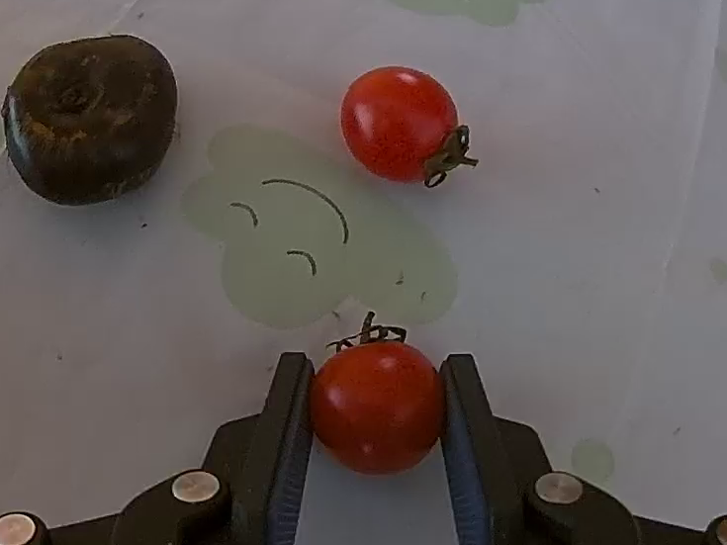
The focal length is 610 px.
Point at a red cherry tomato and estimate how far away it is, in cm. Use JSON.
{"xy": [376, 408], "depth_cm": 10.3}
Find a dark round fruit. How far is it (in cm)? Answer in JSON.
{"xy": [89, 119], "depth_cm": 12.3}
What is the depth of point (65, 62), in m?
0.128
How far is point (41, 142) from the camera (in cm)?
11.8
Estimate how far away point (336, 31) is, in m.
0.165
